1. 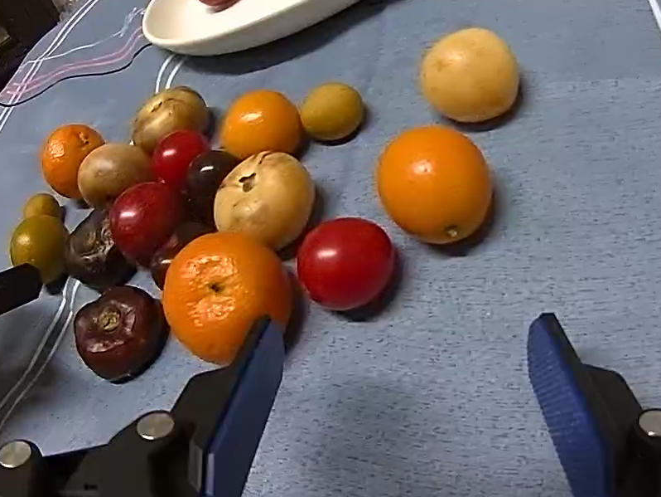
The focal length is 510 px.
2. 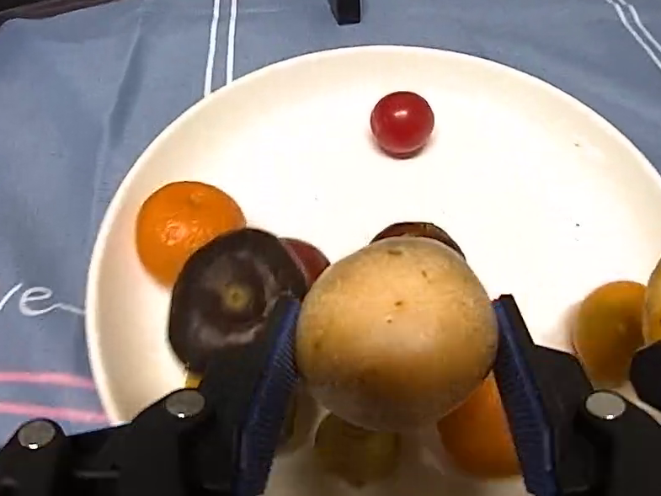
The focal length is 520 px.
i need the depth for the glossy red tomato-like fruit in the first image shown 15.5 centimeters.
